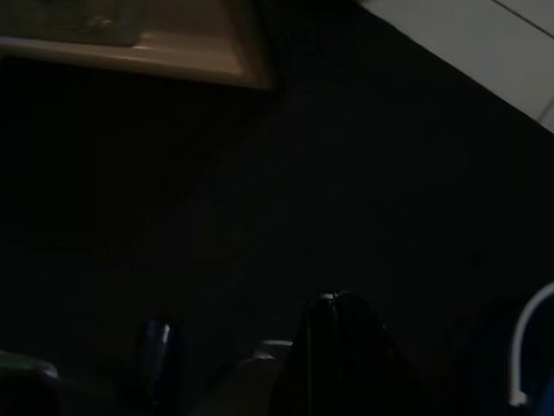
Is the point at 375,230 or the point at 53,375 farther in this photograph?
the point at 375,230

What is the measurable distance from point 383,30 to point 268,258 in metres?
0.39

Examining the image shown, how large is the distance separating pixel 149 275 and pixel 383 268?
347mm

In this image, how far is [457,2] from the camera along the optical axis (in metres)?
0.66

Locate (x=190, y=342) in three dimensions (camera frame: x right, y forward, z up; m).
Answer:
(-0.127, 0.642, -0.197)

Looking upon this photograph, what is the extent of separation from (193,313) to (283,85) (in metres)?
0.36

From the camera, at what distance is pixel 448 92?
644mm

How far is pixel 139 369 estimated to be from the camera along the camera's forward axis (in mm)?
632

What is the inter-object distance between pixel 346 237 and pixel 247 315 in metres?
0.18

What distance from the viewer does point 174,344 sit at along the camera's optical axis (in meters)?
0.64

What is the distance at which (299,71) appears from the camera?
0.66 meters

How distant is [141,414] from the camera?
60.9 cm

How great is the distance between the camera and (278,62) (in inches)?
23.45

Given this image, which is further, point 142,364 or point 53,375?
point 142,364

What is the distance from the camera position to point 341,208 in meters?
0.64

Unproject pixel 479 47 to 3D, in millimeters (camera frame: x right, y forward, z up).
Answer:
(304, 647, 241)

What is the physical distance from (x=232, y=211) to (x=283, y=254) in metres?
0.10

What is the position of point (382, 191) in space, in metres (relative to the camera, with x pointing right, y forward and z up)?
(0.155, 0.634, 0.023)

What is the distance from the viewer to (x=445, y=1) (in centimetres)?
66.1

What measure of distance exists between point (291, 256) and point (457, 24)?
0.43 m

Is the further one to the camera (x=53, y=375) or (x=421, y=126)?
(x=421, y=126)
